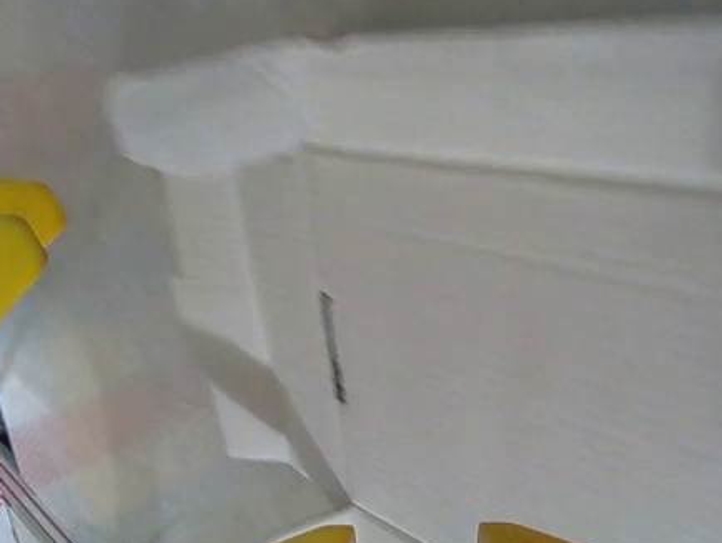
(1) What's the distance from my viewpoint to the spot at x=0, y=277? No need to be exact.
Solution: 16cm
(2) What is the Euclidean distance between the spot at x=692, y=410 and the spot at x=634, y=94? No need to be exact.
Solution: 7cm
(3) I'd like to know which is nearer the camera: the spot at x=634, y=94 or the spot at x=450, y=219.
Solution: The spot at x=634, y=94
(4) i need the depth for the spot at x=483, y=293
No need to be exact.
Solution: 17cm
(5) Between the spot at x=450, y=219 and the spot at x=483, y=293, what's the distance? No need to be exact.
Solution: 2cm
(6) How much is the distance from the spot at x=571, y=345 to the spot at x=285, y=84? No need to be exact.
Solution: 11cm
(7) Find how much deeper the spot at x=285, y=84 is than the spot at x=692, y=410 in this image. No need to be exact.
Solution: 7cm
